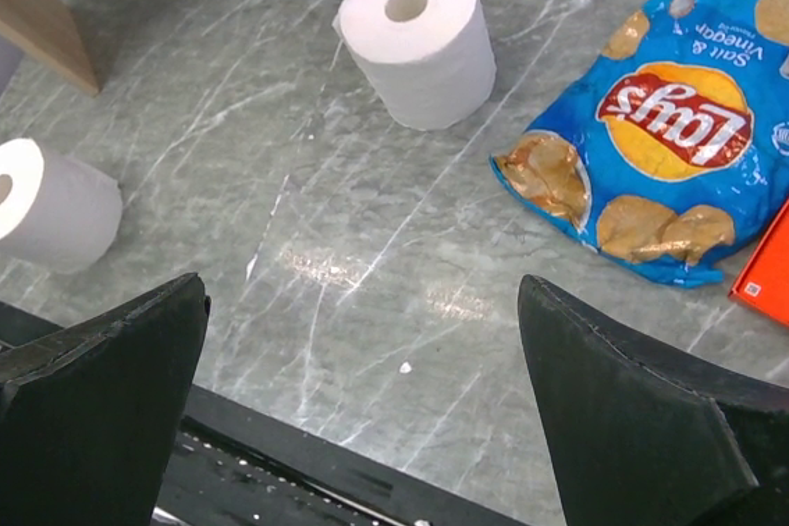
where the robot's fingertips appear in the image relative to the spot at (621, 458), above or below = above
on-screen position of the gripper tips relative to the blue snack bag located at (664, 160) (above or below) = below
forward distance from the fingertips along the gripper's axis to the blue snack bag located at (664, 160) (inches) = 8.2
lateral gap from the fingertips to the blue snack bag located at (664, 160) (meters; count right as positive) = 0.212
